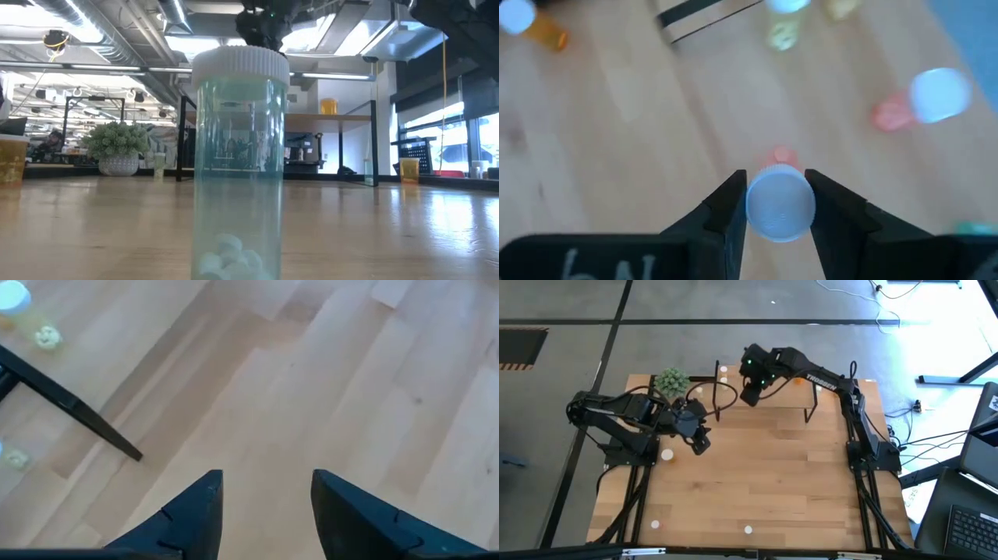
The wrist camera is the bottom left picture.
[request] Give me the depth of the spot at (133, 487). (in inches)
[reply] Approx. 15.3 inches
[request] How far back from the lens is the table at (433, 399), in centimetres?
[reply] Approx. 46.4 centimetres
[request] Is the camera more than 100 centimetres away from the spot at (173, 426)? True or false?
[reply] False
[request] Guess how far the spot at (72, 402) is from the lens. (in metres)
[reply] Approx. 0.240 metres
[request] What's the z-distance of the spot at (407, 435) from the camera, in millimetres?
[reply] Approx. 442 millimetres
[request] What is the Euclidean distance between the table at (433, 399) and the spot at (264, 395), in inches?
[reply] Approx. 9.3 inches
